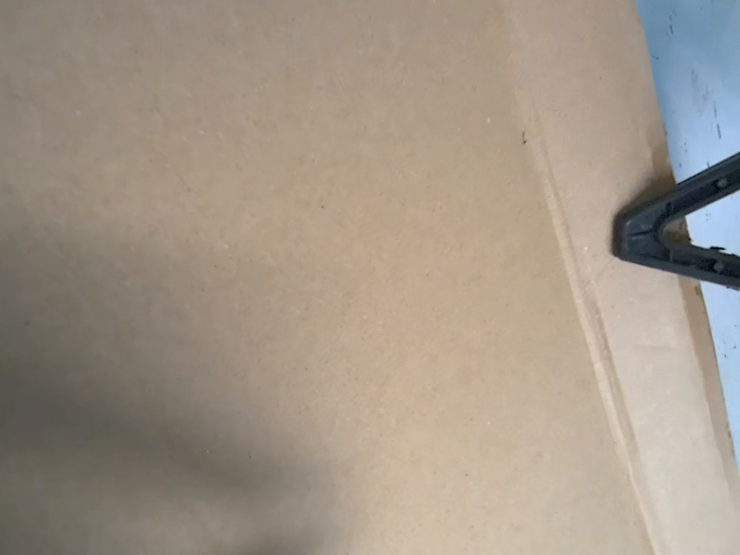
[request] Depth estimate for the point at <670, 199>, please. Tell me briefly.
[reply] Relative to the camera, the point at <670, 199> sits at a depth of 20.1 centimetres.
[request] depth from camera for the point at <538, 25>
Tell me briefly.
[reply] In camera coordinates, the point at <538, 25> has a depth of 20.8 centimetres.
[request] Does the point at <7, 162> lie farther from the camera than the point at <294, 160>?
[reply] No
